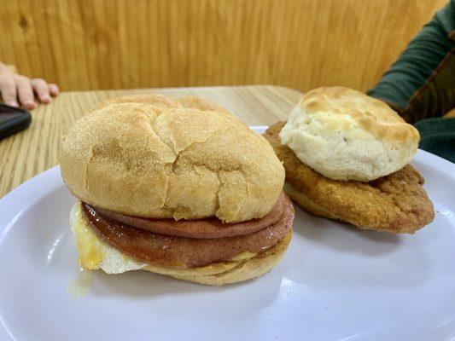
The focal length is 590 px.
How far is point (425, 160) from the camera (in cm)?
37.8
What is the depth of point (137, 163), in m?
0.267
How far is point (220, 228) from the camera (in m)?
0.272
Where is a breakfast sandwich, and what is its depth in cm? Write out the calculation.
Position in the image: (175, 192)
Edges: (61, 151), (291, 231)
Apparent span = sqrt((291 - 61)**2 + (231 - 151)**2) = 244 px
Physical span ~ 11.3 cm
Depth = focal length * physical span / apparent span = 590 * 11.3 / 244 = 27.3 cm
